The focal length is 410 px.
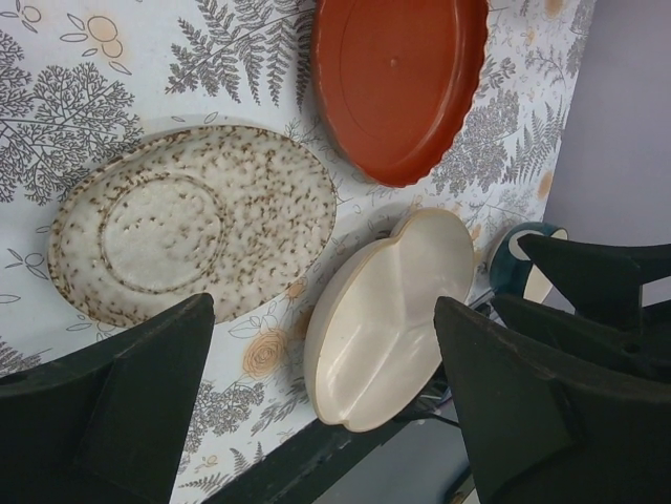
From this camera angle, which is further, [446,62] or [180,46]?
[446,62]

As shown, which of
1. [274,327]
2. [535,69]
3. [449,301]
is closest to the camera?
[449,301]

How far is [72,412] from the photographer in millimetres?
69

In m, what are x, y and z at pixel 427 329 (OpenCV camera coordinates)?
(0.103, 0.076, 0.425)

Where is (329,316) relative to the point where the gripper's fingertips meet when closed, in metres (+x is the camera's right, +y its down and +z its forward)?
(0.003, 0.024, 0.136)

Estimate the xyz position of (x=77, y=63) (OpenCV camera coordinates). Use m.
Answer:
(-0.104, -0.080, 0.169)

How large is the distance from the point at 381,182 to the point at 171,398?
0.22m

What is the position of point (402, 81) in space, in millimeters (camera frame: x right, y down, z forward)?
(55, -128, 300)

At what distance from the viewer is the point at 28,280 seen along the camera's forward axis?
0.607 ft

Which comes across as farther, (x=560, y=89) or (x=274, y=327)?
(x=560, y=89)

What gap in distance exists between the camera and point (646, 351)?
228 millimetres

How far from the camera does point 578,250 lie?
312 millimetres

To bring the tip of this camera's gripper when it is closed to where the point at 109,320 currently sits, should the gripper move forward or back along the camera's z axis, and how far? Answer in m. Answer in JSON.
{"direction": "forward", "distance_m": 0.047}

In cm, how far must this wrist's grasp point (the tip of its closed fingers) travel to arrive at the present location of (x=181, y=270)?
11.4

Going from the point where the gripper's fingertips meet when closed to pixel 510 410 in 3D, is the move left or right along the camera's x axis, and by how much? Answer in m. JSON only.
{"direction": "right", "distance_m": 0.042}

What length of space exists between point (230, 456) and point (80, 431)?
0.930 feet

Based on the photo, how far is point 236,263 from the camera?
25.3cm

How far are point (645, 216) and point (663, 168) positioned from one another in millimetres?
66

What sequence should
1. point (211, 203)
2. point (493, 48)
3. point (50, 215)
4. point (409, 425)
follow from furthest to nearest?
point (409, 425)
point (493, 48)
point (211, 203)
point (50, 215)

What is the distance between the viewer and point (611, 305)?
0.32 m

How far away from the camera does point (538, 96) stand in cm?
45.7

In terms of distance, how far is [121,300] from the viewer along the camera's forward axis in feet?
0.68

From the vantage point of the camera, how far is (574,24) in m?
0.46

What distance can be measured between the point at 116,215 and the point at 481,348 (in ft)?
0.56

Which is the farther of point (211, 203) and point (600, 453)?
point (211, 203)

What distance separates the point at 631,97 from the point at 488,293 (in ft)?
1.00

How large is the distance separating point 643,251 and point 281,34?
0.29 m
